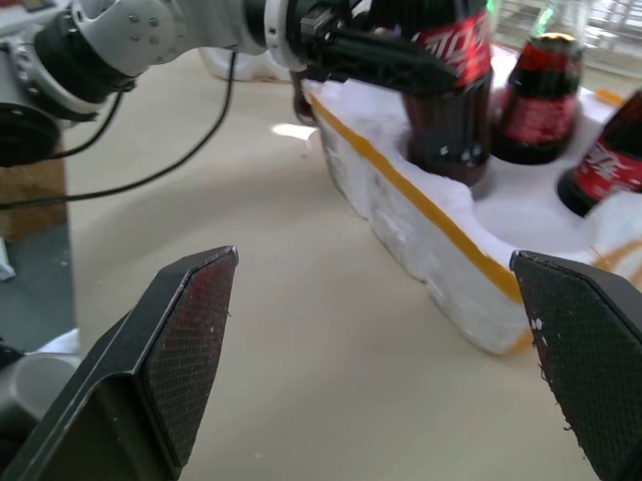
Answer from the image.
1. distance camera the surface at (559,359)
(A) 80mm
(B) 148mm
A
2. The surface at (381,206) and the surface at (80,227): how much farther off is the second one?
(A) 107mm
(B) 230mm
A
3. Tell which is farther away: the surface at (174,323) or the surface at (494,213).
(A) the surface at (174,323)
(B) the surface at (494,213)
B
4. What's the camera's distance to the surface at (253,21)?
(A) 483mm
(B) 237mm
B
5. How far away from the viewer does the surface at (61,111) sit?
(A) 71mm
(B) 280mm
(C) 141mm
B
6. distance from the surface at (381,206) to the surface at (559,359)?
(A) 228mm
(B) 385mm
A
